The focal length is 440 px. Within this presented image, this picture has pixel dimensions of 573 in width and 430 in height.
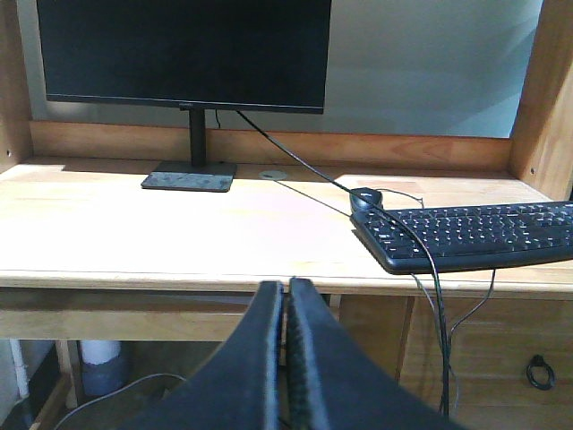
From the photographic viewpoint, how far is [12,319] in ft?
1.97

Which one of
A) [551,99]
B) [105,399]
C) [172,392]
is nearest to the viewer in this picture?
[172,392]

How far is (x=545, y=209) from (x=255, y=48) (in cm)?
59.5

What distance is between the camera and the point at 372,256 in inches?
25.80

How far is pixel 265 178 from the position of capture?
97.5 centimetres

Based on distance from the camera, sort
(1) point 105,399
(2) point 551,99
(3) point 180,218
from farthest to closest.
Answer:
(1) point 105,399 → (2) point 551,99 → (3) point 180,218

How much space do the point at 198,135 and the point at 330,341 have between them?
933mm

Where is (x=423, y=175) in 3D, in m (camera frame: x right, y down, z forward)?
(0.315, -0.059, 1.053)

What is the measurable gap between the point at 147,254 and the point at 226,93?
1.247 feet

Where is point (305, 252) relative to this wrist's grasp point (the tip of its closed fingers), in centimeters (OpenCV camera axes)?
(2.4, 4.7, 54.0)

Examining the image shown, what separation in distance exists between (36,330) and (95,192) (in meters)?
0.30

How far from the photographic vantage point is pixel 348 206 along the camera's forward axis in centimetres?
84.2

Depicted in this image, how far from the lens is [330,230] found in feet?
2.41

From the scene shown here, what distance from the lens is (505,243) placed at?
0.67 m

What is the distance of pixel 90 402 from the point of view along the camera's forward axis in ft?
4.37

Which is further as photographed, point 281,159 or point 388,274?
point 281,159

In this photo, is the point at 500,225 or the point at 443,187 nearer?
the point at 500,225

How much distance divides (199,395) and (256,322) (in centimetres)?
2.6

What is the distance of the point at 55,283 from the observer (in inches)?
22.67

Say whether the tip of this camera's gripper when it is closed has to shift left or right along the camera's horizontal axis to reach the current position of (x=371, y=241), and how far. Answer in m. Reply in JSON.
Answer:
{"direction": "right", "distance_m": 0.121}

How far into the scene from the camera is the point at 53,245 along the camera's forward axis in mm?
639

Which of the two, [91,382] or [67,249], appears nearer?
[67,249]

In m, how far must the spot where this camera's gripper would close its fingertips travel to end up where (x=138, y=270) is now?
0.51

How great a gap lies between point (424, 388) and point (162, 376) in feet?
3.29

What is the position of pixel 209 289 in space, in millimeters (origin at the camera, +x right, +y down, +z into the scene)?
(-105, 119, 590)

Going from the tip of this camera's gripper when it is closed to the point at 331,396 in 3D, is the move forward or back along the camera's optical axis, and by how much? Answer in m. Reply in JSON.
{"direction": "back", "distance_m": 0.053}

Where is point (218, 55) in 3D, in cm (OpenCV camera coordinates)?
(-13.4, -27.3, 84.0)
